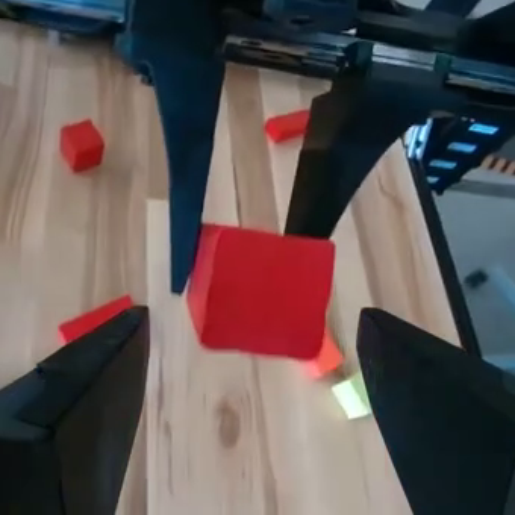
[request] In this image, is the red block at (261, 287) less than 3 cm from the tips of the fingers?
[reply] yes
